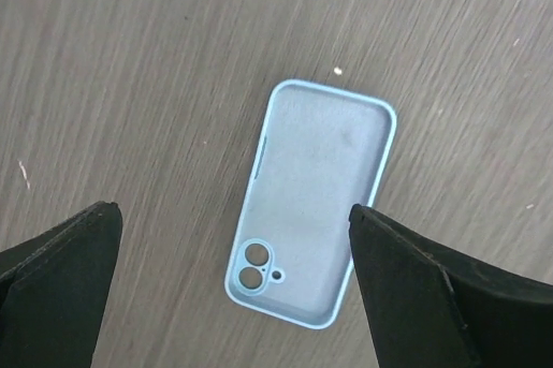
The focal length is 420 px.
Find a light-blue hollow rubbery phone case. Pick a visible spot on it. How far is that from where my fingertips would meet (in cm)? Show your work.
Where the fingertips would meet: pixel (234, 211), depth ~ 14.9 cm
Light-blue hollow rubbery phone case: pixel (326, 136), depth ~ 25.8 cm
Forward = object depth - fingertip depth = 25.8 - 14.9 = 10.9 cm
Right of the fingertips ~ 5.4 cm
Down from the fingertips ~ -3.2 cm
Distance = sqrt(forward**2 + right**2 + down**2) = sqrt(10.9**2 + 5.4**2 + (-3.2)**2) = 12.6 cm
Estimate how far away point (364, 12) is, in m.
0.245
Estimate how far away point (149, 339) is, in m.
0.311
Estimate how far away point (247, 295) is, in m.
0.287
